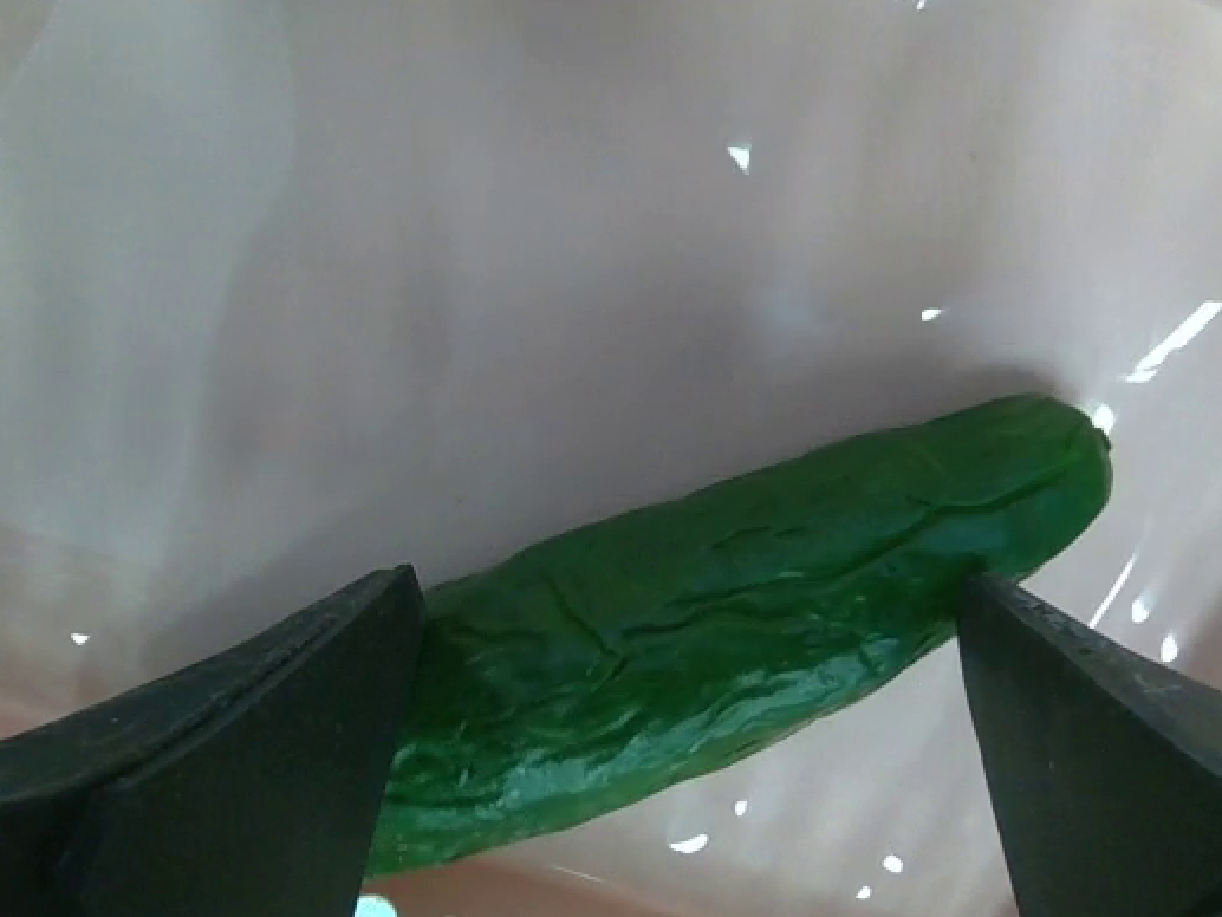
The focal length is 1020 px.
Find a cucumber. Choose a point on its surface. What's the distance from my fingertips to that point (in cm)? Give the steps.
Where the fingertips would meet: at (685, 597), depth: about 14.9 cm
Cucumber: at (691, 625), depth: about 14.2 cm
Ahead = object depth - fingertip depth = 14.2 - 14.9 = -0.7 cm
Right of the fingertips: about 0.1 cm
Down from the fingertips: about 0.3 cm
Straight-line distance = sqrt(ahead^2 + right^2 + down^2) = sqrt((-0.7)^2 + 0.1^2 + 0.3^2) = 0.8 cm
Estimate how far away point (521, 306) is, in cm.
16.1
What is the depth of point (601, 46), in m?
0.147
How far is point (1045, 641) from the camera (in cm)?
11.5
